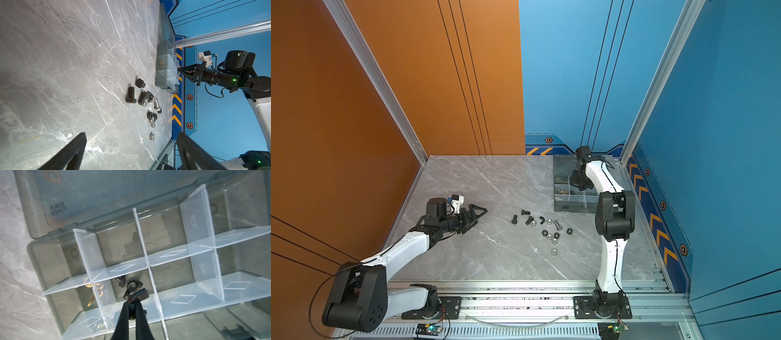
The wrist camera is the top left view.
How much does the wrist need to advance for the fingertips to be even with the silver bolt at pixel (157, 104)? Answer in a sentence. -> Along the tool axis, the silver bolt at pixel (157, 104) sits beyond the tool tip by 26.2 centimeters.
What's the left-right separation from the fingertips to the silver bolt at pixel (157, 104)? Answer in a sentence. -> The side-to-side move that centers the gripper on the silver bolt at pixel (157, 104) is 10.6 centimeters right.
